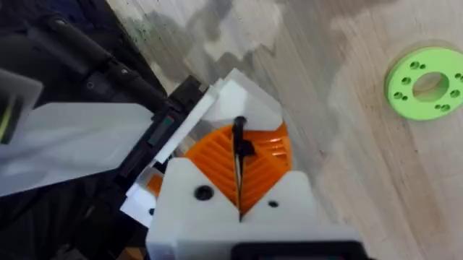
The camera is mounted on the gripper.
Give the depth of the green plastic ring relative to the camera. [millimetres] 310 mm.
